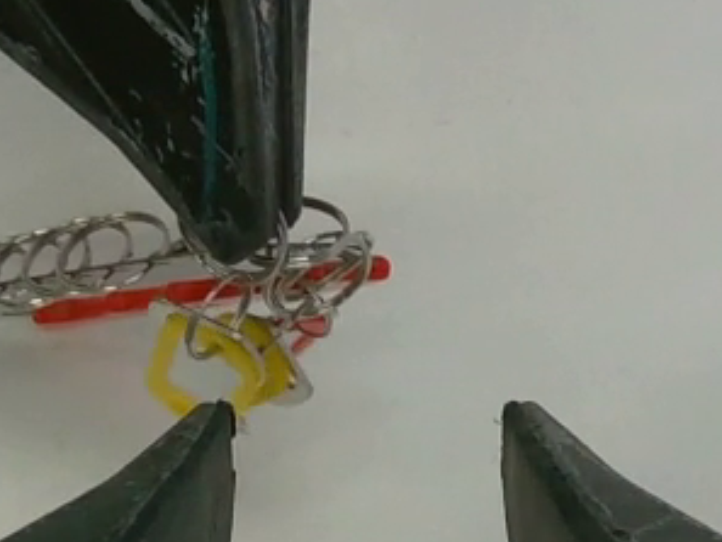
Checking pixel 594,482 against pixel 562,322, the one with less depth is pixel 594,482.
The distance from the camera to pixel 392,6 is 38.8 cm.
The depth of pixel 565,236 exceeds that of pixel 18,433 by 12.1 cm.
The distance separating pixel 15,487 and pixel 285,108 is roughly 16.8 cm.
